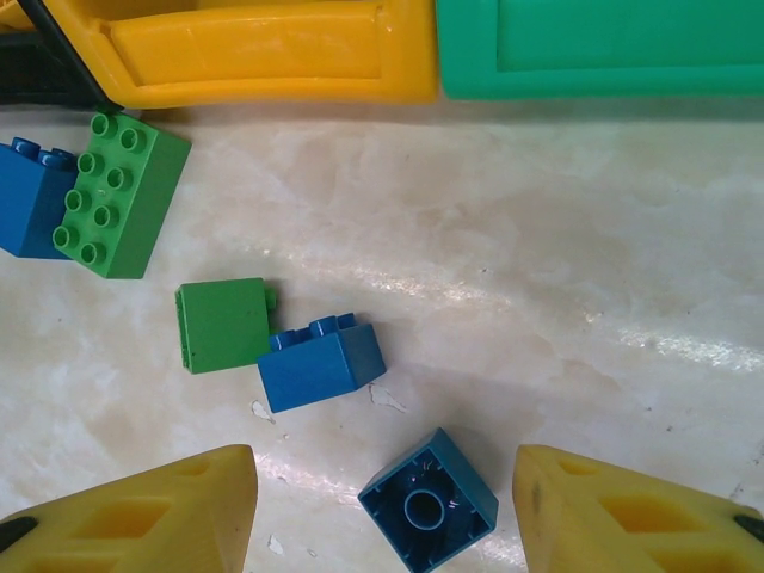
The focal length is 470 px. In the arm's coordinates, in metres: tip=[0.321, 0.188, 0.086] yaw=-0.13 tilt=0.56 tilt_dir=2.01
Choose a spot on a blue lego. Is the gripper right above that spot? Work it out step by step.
Blue lego: at (36, 176)
Where the gripper would land: (453, 394)
Gap right in the picture ≈ -0.156 m
Gap up in the picture ≈ 0.082 m
Picture right, in the arm's axes = (cos(yaw), sin(yaw)) = (cos(-0.13), sin(-0.13)) = (0.992, -0.130)
Picture up, in the arm's axes = (-sin(yaw), cos(yaw)) = (0.130, 0.992)
Move = gap right * picture right + gap up * picture up = -0.156 * (0.992, -0.130) + 0.082 * (0.130, 0.992) = (-0.144, 0.102) m
Target = tip + move = (0.321, 0.188) + (-0.144, 0.102) = (0.177, 0.290) m
Distance to move = sqrt((-0.144)^2 + 0.102^2) = 0.176 m
Lined up (within 0.02 m)? 0.176 >= 0.02, so no
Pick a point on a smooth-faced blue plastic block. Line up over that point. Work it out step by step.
Smooth-faced blue plastic block: at (431, 504)
Where the gripper would land: (453, 394)
Gap right in the picture ≈ -0.005 m
Gap up in the picture ≈ -0.033 m
Picture right, in the arm's axes = (cos(yaw), sin(yaw)) = (cos(-0.13), sin(-0.13)) = (0.992, -0.130)
Picture up, in the arm's axes = (-sin(yaw), cos(yaw)) = (0.130, 0.992)
Move = gap right * picture right + gap up * picture up = -0.005 * (0.992, -0.130) + (-0.033) * (0.130, 0.992) = (-0.009, -0.032) m
Target = tip + move = (0.321, 0.188) + (-0.009, -0.032) = (0.312, 0.156) m
Distance to move = sqrt((-0.009)^2 + (-0.032)^2) = 0.033 m
Lined up to begin with (within 0.02 m)? 0.033 >= 0.02, so no
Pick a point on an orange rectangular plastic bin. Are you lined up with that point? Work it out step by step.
Orange rectangular plastic bin: at (155, 53)
Where the gripper would land: (453, 394)
Gap right in the picture ≈ -0.086 m
Gap up in the picture ≈ 0.114 m
Picture right, in the arm's axes = (cos(yaw), sin(yaw)) = (cos(-0.13), sin(-0.13)) = (0.992, -0.130)
Picture up, in the arm's axes = (-sin(yaw), cos(yaw)) = (0.130, 0.992)
Move = gap right * picture right + gap up * picture up = -0.086 * (0.992, -0.130) + 0.114 * (0.130, 0.992) = (-0.070, 0.124) m
Target = tip + move = (0.321, 0.188) + (-0.070, 0.124) = (0.251, 0.312) m
Distance to move = sqrt((-0.070)^2 + 0.124^2) = 0.142 m
Lined up (within 0.02 m)? 0.142 >= 0.02, so no
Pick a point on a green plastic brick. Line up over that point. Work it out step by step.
Green plastic brick: at (131, 164)
Where the gripper would land: (453, 394)
Gap right in the picture ≈ -0.120 m
Gap up in the picture ≈ 0.087 m
Picture right, in the arm's axes = (cos(yaw), sin(yaw)) = (cos(-0.13), sin(-0.13)) = (0.992, -0.130)
Picture up, in the arm's axes = (-sin(yaw), cos(yaw)) = (0.130, 0.992)
Move = gap right * picture right + gap up * picture up = -0.120 * (0.992, -0.130) + 0.087 * (0.130, 0.992) = (-0.108, 0.102) m
Target = tip + move = (0.321, 0.188) + (-0.108, 0.102) = (0.213, 0.290) m
Distance to move = sqrt((-0.108)^2 + 0.102^2) = 0.149 m
Lined up to begin with (within 0.02 m)? 0.149 >= 0.02, so no
